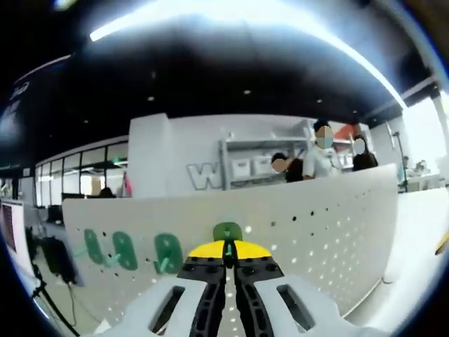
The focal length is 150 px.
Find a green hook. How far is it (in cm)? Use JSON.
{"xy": [227, 232], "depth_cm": 11.7}
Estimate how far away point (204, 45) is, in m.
1.340
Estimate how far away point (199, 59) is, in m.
1.537
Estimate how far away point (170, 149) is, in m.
2.491
